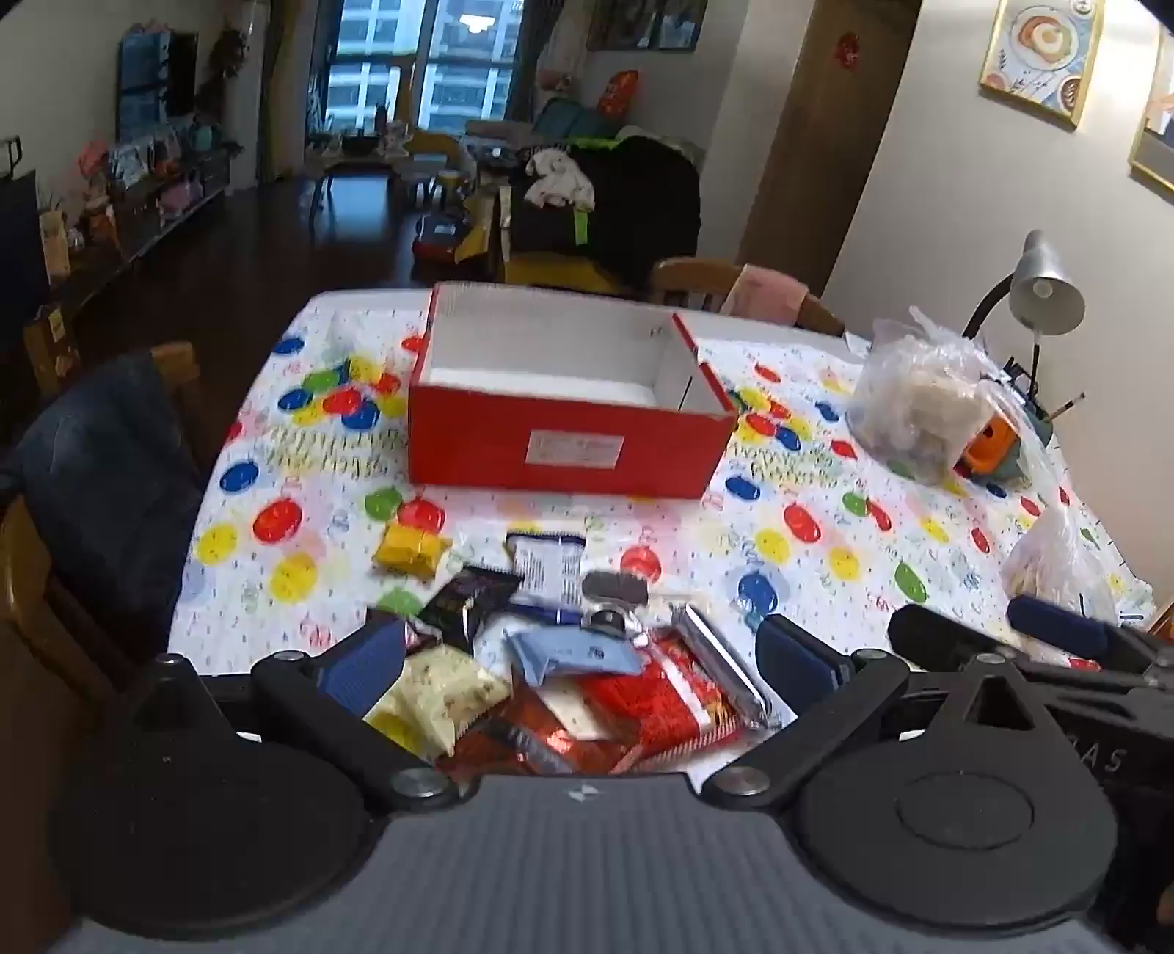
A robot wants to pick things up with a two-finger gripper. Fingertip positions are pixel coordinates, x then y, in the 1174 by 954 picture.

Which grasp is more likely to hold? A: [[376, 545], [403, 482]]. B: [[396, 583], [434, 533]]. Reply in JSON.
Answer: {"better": "B", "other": "slips"}

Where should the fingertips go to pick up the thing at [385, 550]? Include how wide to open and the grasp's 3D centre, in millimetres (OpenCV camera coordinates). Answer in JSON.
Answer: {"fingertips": [[368, 549], [453, 545]], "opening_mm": 69, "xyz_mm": [-135, 46, 421]}

